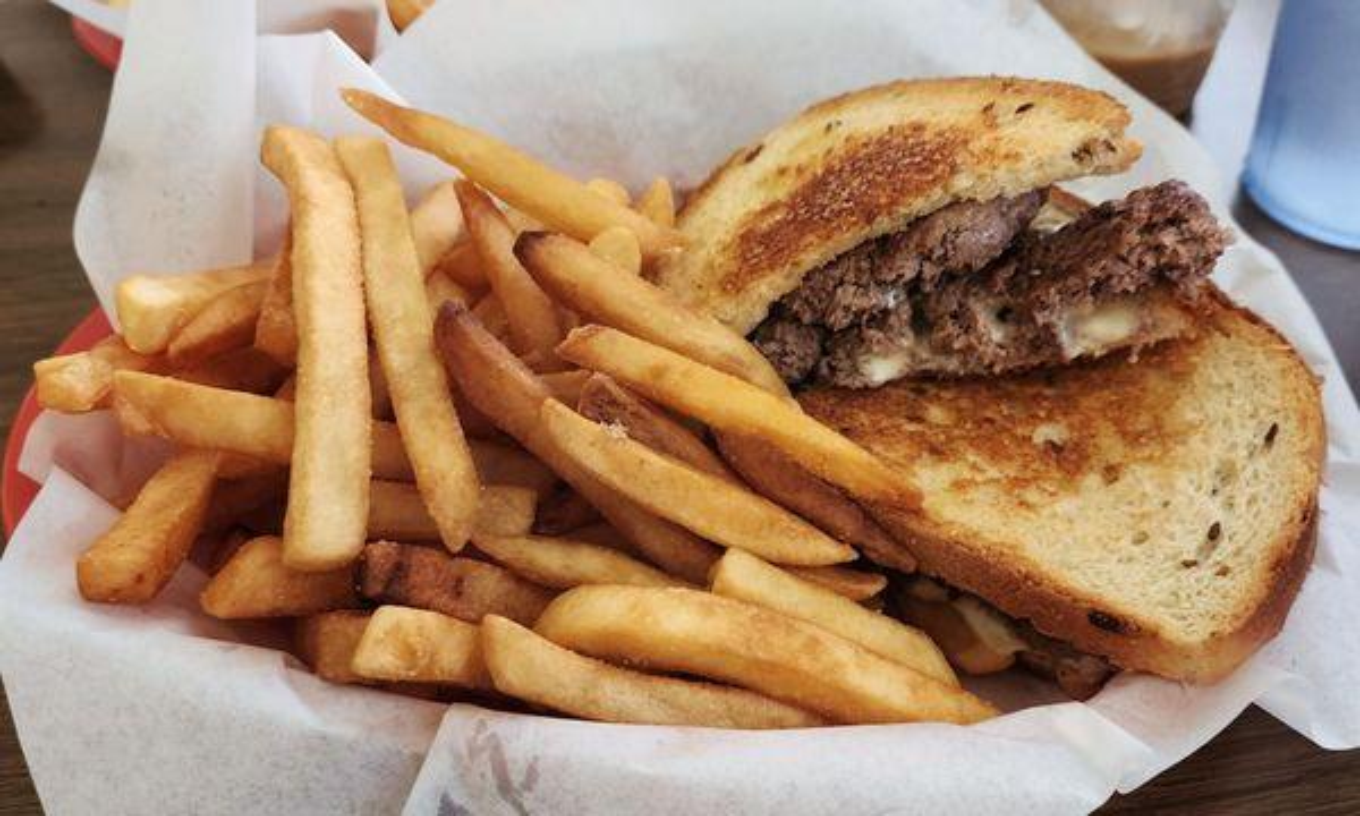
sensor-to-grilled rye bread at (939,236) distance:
38.9 cm
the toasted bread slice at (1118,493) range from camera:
36.8 cm
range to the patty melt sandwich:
39.9 cm
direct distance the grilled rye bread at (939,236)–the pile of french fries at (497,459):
9.9 cm
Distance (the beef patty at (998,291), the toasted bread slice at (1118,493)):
5.2 cm
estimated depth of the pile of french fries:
35.5 cm
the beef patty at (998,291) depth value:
39.8 cm
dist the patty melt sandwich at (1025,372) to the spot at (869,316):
3.4 cm
